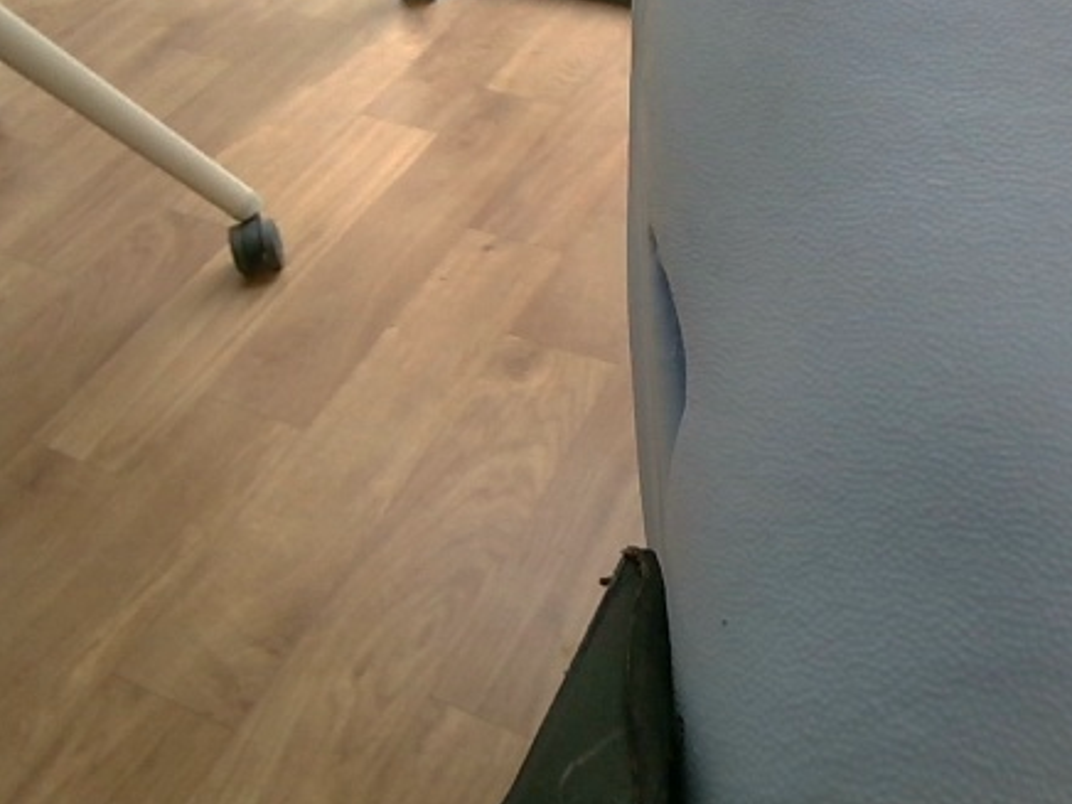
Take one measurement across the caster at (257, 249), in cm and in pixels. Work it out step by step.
Physical size ≈ 5.9 cm
Edge pixels: (249, 219), (266, 278)
Size in pixels = sqrt((266 - 249)^2 + (278 - 219)^2) = 61 px
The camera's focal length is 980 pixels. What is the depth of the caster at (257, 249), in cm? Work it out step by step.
Depth = focal length * physical size / size in pixels = 980 * 5.9 / 61 = 94.8 cm
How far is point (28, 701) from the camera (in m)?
0.663
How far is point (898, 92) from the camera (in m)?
0.075
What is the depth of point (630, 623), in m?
0.079
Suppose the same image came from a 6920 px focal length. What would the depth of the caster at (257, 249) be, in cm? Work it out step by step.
Depth = focal length * physical size / size in pixels = 6920 * 5.9 / 61 = 669.3 cm
